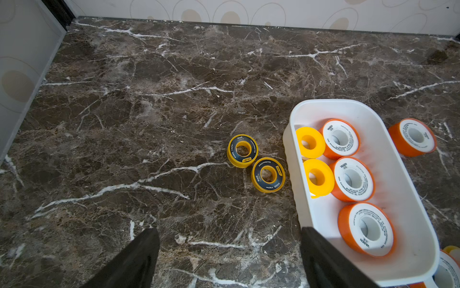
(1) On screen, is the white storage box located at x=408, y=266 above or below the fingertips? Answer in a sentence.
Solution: In the image, the white storage box located at x=408, y=266 is below the fingertips.
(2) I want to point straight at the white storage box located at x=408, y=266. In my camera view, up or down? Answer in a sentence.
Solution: In image space, the end effector points at the white storage box located at x=408, y=266 after moving down.
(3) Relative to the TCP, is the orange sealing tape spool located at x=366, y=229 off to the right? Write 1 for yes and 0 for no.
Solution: 1
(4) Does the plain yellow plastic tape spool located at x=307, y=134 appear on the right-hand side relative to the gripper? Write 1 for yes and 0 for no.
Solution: 1
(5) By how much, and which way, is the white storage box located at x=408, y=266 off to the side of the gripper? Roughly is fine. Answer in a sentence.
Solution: Taken left-right from the claw, the white storage box located at x=408, y=266 is located 23 cm to the right.
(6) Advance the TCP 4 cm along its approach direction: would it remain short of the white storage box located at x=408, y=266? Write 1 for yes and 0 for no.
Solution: 1
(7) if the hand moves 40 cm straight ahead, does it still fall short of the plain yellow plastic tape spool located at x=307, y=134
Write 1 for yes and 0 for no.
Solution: 0
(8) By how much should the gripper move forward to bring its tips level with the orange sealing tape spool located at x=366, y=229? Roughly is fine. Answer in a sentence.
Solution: Ignoring sideways offset, the orange sealing tape spool located at x=366, y=229 is ahead of the fingertips along the gripper's axis by 11 cm.
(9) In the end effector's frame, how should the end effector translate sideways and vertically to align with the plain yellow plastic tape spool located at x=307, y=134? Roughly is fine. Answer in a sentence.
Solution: To center the plain yellow plastic tape spool located at x=307, y=134 on the tool axis, the gripper moves 15 cm to the right and 3 cm down.
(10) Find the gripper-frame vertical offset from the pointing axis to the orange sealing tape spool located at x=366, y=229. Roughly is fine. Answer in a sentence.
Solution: For the arm to point straight at the orange sealing tape spool located at x=366, y=229, its up/down shift in the end effector's frame is 15 cm down.
